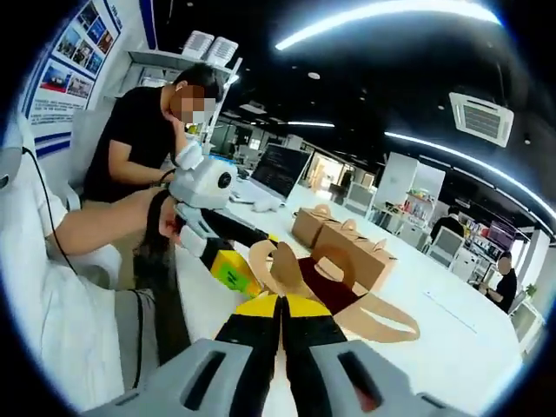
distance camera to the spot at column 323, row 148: 558 centimetres.
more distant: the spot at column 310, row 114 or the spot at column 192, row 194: The spot at column 310, row 114.
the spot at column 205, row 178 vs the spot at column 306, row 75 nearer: The spot at column 205, row 178.
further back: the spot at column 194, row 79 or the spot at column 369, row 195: The spot at column 369, row 195.
